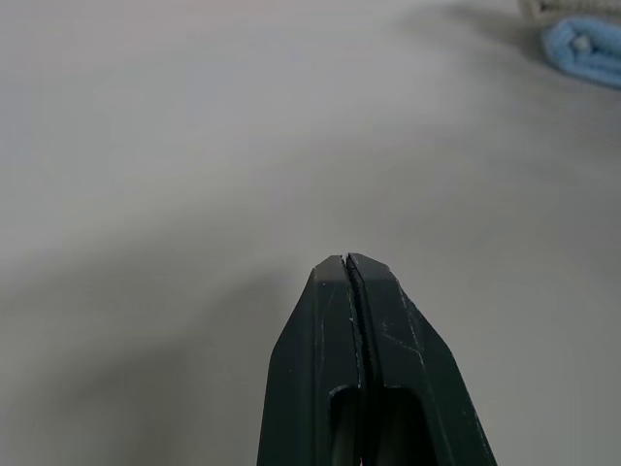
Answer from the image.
Give me the range from the camera to pixel [465, 417]. I need it in mm. Answer: About 56 mm from the camera.
Is the blue cloth seen at [587, 49] more distant from the camera than 700 mm? Answer yes or no. Answer: no
From the camera, how far is pixel [375, 282], in mm? Answer: It's 75 mm away.
If I'm looking through this camera, how far away is pixel [346, 263], in mm? Answer: Roughly 89 mm.
Pixel [374, 353] is how far from the camera, in mm? Answer: It's about 61 mm away.
